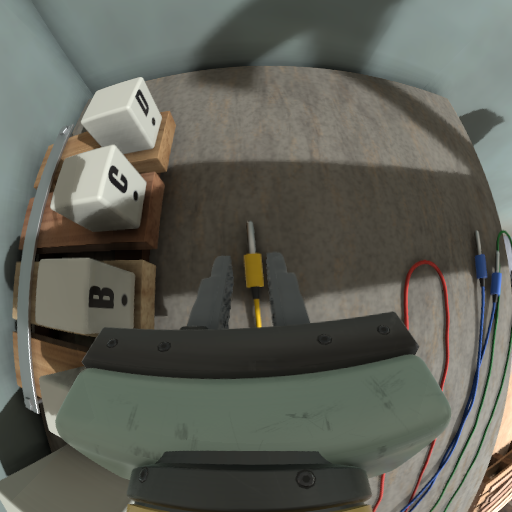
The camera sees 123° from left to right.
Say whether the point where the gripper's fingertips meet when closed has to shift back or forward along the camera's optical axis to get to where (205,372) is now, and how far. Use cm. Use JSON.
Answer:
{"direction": "back", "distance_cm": 10.4}

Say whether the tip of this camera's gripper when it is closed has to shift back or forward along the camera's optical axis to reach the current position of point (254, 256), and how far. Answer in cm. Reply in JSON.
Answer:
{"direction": "forward", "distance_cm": 2.5}

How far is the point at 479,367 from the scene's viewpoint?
0.162m

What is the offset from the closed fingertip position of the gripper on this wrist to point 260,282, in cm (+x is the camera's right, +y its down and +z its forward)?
(0.8, 1.3, 2.2)

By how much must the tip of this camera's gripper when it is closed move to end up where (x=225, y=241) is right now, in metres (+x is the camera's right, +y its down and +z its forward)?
(-0.022, -0.020, 0.043)

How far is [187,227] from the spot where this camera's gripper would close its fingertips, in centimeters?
8.2

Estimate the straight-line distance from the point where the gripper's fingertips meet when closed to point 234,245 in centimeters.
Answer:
4.7

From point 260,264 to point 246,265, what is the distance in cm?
1.1

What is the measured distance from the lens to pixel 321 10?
179 millimetres

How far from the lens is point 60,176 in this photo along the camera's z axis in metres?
0.121

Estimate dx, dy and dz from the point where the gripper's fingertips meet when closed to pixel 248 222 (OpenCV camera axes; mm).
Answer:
(-2, -36, 36)

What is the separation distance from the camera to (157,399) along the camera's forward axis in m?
0.050

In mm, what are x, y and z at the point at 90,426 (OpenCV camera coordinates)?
(-42, 43, 39)

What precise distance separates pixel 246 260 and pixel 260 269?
1.3 centimetres

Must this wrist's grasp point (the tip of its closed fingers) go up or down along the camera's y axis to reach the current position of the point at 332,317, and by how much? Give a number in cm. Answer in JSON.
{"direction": "down", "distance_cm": 4.4}

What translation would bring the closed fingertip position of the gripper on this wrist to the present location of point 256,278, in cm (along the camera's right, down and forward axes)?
(0.5, 1.0, 2.2)

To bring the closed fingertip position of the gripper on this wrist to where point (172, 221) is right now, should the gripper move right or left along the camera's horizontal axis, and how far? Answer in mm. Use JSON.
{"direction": "left", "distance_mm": 74}

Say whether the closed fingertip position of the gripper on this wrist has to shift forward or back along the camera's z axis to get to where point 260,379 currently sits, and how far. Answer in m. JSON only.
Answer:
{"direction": "back", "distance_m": 0.106}

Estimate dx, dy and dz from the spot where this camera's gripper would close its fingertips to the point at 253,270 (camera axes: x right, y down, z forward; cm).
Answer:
(0.2, 0.4, 2.3)

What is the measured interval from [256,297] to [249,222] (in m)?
0.062
